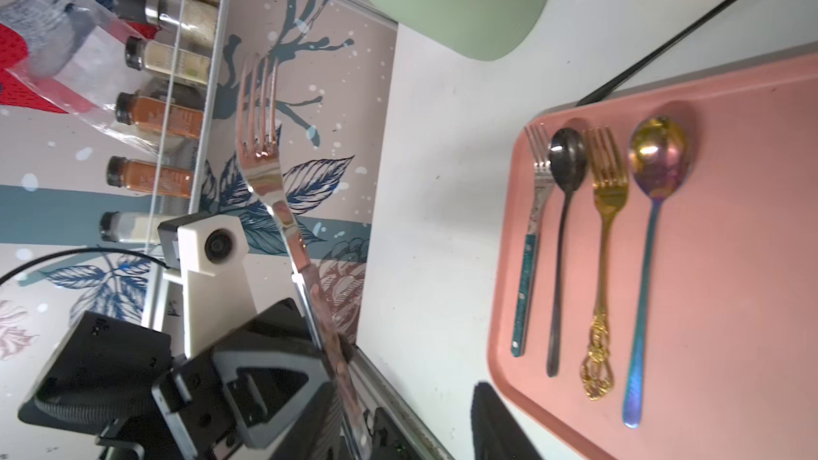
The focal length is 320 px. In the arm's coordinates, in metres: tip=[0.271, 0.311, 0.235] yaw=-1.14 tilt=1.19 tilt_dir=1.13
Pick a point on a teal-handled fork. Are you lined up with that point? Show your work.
Teal-handled fork: at (530, 249)
Spot straight below the gripper: (704, 365)
Gap right in the image ~ -0.110 m
Gap up in the image ~ 0.090 m
Image right, in the arm's axes = (cos(yaw), sin(yaw)) = (cos(-1.14), sin(-1.14)) = (0.418, -0.909)
Image up, in the arm's axes = (-sin(yaw), cos(yaw)) = (0.909, 0.418)
Move = gap right * image right + gap up * image up = -0.110 * (0.418, -0.909) + 0.090 * (0.909, 0.418) = (0.036, 0.138) m
Goal = tip + move = (0.271, 0.311) + (0.036, 0.138) = (0.307, 0.449) m
Distance to move = sqrt(0.036**2 + 0.138**2) = 0.143 m
Lined up (within 0.02 m)? 0.143 >= 0.02, so no
